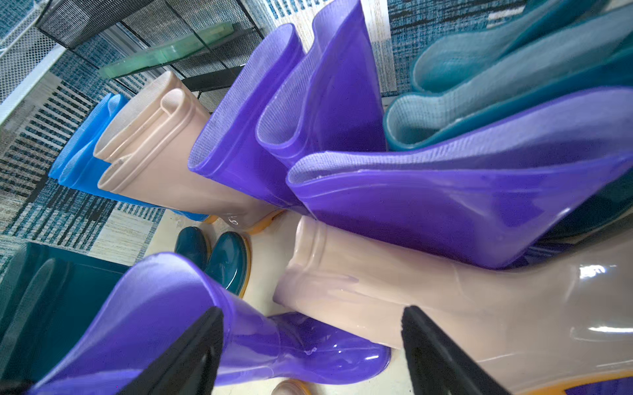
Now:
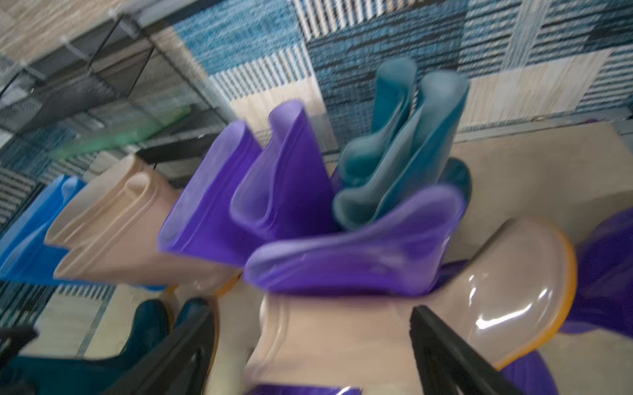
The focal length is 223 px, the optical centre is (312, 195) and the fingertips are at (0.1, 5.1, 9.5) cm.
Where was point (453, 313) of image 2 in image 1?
[538, 303]
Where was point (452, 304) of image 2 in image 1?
[541, 292]
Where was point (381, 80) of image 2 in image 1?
out of view
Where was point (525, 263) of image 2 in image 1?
out of view
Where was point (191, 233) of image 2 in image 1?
[223, 156]
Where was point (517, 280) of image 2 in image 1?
out of view
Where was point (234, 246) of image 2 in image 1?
[269, 180]
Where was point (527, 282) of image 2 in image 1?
out of view
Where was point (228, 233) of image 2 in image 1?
[261, 164]
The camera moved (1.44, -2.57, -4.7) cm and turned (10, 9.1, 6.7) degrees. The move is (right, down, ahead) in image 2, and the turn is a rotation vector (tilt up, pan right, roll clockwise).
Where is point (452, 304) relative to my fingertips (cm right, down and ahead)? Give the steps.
In image 1: (541, 292)
Lens distortion: small
With the camera's turn undone = (541, 292) rotated by (-10, -9.1, -6.7) degrees = (502, 299)
Disparity in x = 502 - 452 = 50 px
Pixels from centre = 502 - 312 = 190 px
Depth = (focal length · move right - pixels from centre · move ahead) / disparity = (223 · 1.44 - 190 · (-4.7)) / 50 = (321.12 - (-893)) / 50 = 1214.12 / 50 = 24.3 cm
Right of the camera ≈ 15.4 cm
Down from the camera ≈ 11.1 cm
Offset = (right, down, depth) - fingertips = (15.4, 11.1, 24.3) - (0.1, 5.1, 9.5) = (15.3, 6.0, 14.8) cm
Between the fingers? no
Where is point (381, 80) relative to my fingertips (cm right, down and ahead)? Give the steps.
In image 1: out of view, so can't triangulate
Estimated depth ≈ 25.4 cm
Right of the camera ≈ 7.8 cm
Down from the camera ≈ -12.3 cm
Offset = (right, down, depth) - fingertips = (7.8, -12.3, 25.4) - (0.1, 5.1, 9.5) = (7.7, -17.4, 15.9) cm
Between the fingers? no
